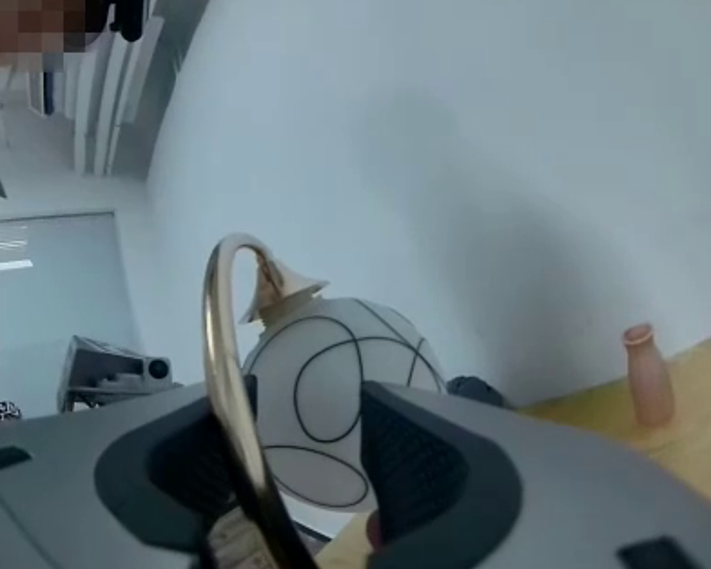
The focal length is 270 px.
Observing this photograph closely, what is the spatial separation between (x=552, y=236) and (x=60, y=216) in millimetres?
2688

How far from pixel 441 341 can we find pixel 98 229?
2.364 m

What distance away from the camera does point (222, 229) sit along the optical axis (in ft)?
3.318

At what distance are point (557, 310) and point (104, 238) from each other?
2.509m

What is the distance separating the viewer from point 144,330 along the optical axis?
5.146ft

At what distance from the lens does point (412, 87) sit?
480mm

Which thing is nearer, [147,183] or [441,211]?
[441,211]

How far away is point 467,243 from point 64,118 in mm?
3192

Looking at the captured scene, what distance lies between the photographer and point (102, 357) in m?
0.157

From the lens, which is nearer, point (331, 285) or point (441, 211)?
point (441, 211)

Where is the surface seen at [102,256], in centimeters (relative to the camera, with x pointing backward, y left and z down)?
(-149.5, 184.7, -14.8)

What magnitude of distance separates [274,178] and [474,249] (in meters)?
0.603

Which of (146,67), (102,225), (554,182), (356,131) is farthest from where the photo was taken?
(102,225)

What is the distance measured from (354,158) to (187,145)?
1103mm

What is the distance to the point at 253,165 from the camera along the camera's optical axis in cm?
82.4

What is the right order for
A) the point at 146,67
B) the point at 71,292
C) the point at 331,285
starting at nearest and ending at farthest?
1. the point at 331,285
2. the point at 146,67
3. the point at 71,292

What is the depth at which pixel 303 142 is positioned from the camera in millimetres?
676

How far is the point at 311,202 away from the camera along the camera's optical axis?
2.305ft

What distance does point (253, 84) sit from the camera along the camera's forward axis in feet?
2.471

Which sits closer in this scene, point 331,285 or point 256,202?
point 331,285

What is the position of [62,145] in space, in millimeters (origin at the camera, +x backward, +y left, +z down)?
(-1318, 2457, -1107)

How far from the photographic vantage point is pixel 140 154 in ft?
5.957

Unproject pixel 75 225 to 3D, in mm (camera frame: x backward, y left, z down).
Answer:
(-1375, 2082, -373)
